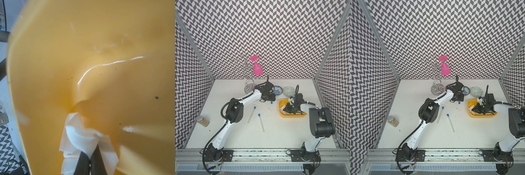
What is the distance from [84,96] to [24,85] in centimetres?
6.0

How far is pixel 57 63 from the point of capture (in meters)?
0.089

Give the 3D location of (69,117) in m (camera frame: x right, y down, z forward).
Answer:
(-0.019, 0.031, 0.103)

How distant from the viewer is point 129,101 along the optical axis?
0.267ft

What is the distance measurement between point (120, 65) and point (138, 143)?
0.066 metres

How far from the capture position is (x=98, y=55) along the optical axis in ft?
0.278

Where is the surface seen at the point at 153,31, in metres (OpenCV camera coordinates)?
(0.037, -0.030, 0.058)

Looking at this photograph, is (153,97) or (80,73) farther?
(80,73)

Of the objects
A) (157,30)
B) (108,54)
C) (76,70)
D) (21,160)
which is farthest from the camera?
(21,160)

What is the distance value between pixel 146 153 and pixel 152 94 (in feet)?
0.172

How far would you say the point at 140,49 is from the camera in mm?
65

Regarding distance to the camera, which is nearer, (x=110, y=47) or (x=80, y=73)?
(x=110, y=47)

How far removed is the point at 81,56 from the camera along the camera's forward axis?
90 mm

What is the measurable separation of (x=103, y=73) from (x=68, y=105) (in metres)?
0.060

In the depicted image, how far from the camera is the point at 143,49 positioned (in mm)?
64

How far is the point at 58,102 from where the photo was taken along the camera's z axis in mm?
115

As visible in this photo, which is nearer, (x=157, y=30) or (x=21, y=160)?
(x=157, y=30)

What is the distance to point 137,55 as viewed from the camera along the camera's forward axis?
0.221 feet

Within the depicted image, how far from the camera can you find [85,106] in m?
0.114

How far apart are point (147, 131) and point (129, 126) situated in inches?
0.55

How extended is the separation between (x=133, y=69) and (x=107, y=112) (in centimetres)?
4.5

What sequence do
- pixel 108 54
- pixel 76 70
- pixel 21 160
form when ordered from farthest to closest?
pixel 21 160 > pixel 76 70 > pixel 108 54

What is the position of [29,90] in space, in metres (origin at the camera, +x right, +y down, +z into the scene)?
(-0.053, 0.003, 0.087)
